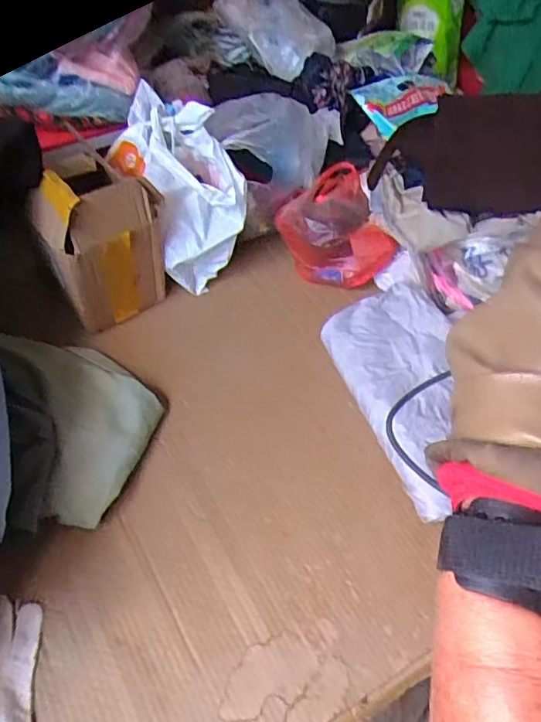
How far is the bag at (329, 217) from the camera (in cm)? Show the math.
Opposite edges: (316, 179), (371, 282)
Real size ~ 19.2 cm
Size in pixels = sqrt((371 - 316)**2 + (282 - 179)**2) = 117 px
Focal length ~ 570 px
Depth = focal length * real size / size in pixels = 570 * 19.2 / 117 = 93.5 cm
